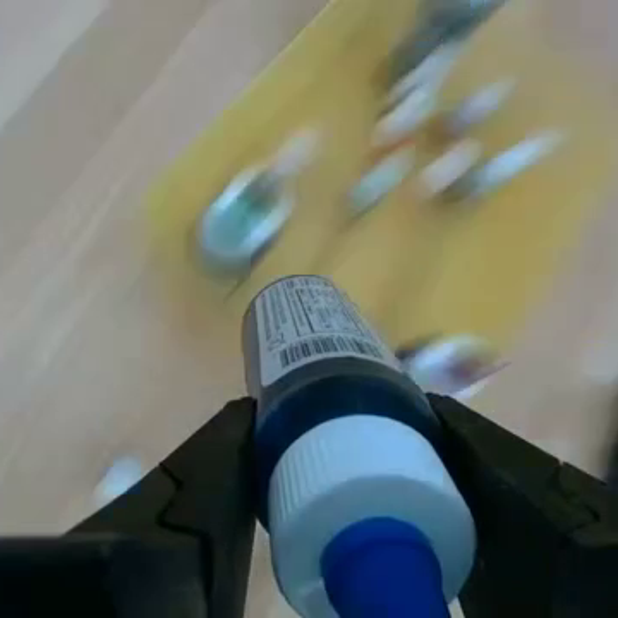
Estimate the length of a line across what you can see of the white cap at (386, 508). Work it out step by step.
Physical size: about 2.5 cm
Edge pixels: (271, 526), (461, 497)
Size in the image = sqrt((461 - 271)^2 + (526 - 497)^2) = 192 px
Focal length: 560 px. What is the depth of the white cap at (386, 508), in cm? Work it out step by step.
Distance from the camera = focal length * physical size / size in the image = 560 * 2.5 / 192 = 7.3 cm
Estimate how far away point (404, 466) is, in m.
0.071
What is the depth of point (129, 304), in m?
0.303
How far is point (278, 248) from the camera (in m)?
0.334
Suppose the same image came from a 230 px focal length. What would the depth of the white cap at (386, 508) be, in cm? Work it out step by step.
Distance from the camera = focal length * physical size / size in the image = 230 * 2.5 / 192 = 3.0 cm
